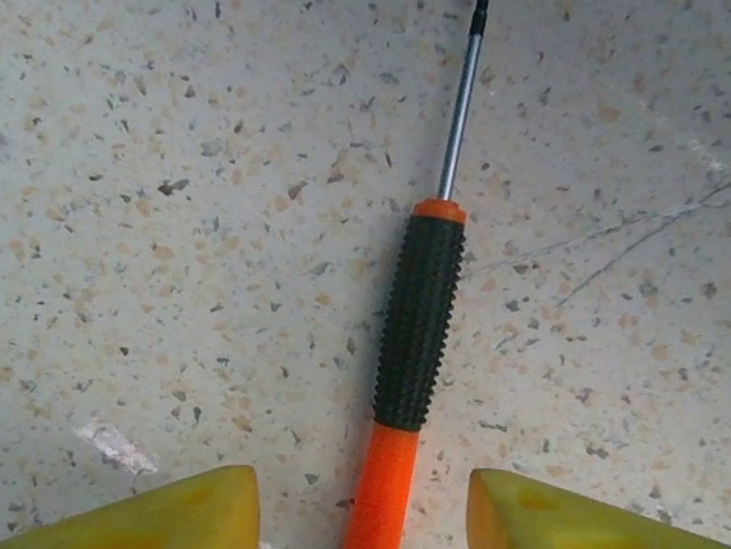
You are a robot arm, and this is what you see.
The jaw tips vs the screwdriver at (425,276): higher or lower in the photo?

lower

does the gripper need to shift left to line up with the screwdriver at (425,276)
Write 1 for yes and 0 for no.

0

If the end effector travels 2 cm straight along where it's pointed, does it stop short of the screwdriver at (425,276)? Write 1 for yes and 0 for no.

1

